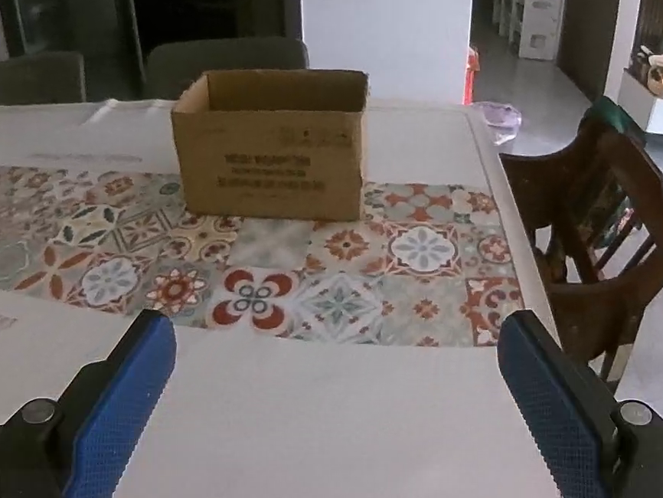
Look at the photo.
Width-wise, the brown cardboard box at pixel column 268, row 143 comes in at 229 mm.
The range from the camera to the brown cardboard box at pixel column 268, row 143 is 540 mm.
